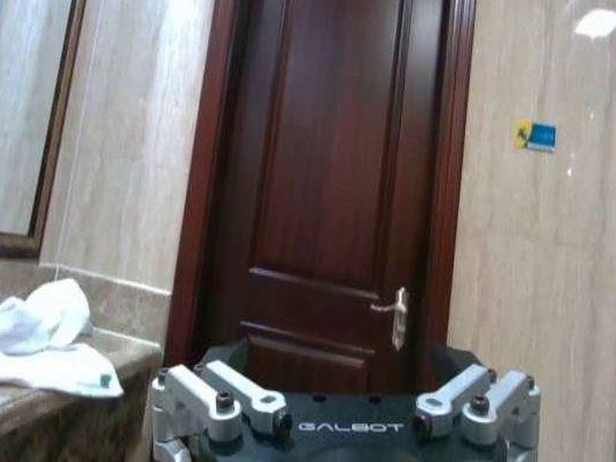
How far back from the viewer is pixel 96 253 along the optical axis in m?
1.18

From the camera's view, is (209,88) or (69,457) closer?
(69,457)

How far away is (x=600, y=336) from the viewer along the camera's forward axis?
3.447ft

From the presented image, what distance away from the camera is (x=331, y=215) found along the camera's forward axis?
1.23m

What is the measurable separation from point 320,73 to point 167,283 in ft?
2.31

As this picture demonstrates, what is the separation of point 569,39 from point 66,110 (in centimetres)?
151.5

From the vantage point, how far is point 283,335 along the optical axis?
3.973 ft

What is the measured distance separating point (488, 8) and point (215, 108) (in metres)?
0.88

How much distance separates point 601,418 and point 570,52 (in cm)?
80.7

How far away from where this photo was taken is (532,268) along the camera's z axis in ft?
3.55

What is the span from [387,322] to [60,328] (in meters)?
0.86

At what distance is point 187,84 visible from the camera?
3.979ft

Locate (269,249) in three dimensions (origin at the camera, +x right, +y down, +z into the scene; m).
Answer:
(-0.124, 0.044, 1.237)

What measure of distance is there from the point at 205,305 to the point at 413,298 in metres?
0.65

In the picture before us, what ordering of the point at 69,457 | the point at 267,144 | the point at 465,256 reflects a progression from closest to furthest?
the point at 69,457 → the point at 465,256 → the point at 267,144

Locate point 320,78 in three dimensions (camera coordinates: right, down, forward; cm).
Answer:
(4.3, -38.3, 127.3)

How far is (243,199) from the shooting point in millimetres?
1255

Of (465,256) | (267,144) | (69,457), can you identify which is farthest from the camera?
(267,144)

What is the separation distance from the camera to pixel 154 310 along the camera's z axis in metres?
1.13

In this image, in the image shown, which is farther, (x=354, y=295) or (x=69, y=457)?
(x=354, y=295)

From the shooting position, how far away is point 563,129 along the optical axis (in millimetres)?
1112

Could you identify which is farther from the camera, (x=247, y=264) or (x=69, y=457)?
(x=247, y=264)

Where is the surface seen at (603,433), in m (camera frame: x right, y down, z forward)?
(0.818, 0.420, 1.026)
